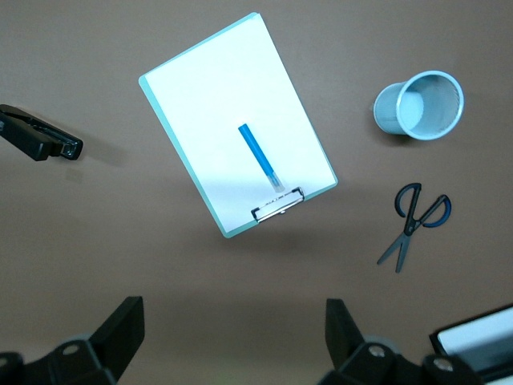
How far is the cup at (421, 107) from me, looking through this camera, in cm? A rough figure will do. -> 49 centimetres
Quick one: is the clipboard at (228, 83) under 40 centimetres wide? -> yep
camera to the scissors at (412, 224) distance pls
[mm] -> 537 millimetres
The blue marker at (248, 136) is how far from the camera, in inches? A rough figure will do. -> 20 inches
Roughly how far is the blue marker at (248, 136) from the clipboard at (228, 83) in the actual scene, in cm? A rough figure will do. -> 9 centimetres
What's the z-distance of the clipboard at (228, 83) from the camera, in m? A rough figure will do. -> 0.50 metres
